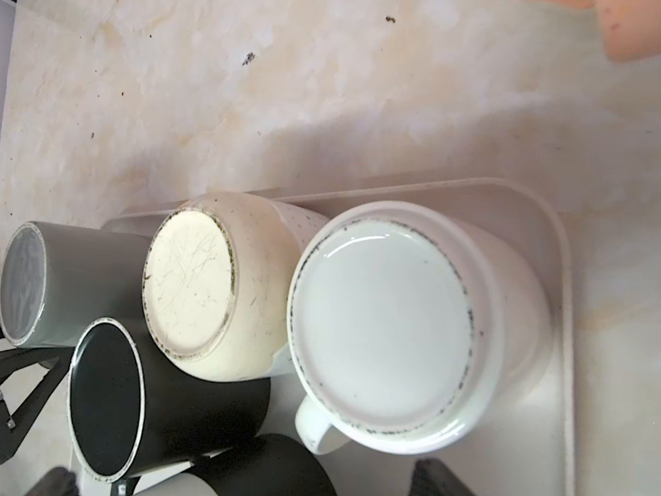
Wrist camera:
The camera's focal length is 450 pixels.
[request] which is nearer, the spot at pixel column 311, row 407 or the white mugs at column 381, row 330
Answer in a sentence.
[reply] Looking at the spot at pixel column 311, row 407 and the white mugs at column 381, row 330, what sits nearer the lens is the white mugs at column 381, row 330.
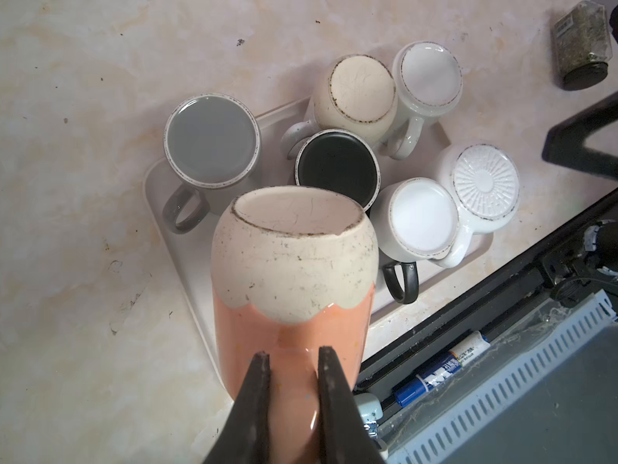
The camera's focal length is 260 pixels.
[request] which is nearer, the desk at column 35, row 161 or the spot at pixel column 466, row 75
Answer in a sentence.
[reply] Looking at the desk at column 35, row 161 and the spot at pixel column 466, row 75, what sits nearer the lens is the desk at column 35, row 161.
